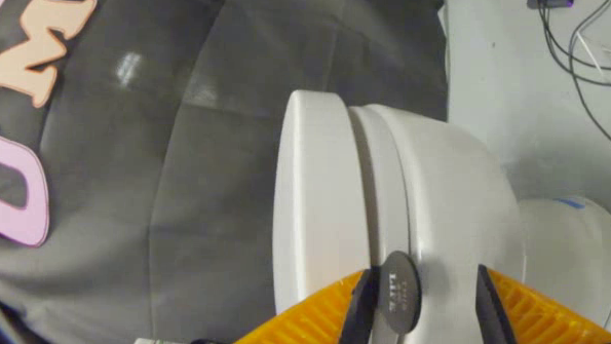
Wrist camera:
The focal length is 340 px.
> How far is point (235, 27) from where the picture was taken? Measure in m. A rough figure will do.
0.73 m.
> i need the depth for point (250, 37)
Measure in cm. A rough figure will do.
I'd estimate 74 cm.
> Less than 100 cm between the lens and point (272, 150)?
yep
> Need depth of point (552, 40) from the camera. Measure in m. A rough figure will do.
It's roughly 0.40 m from the lens.
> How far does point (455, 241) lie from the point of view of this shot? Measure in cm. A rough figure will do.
The camera is 14 cm from point (455, 241).
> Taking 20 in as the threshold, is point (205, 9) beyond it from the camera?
yep
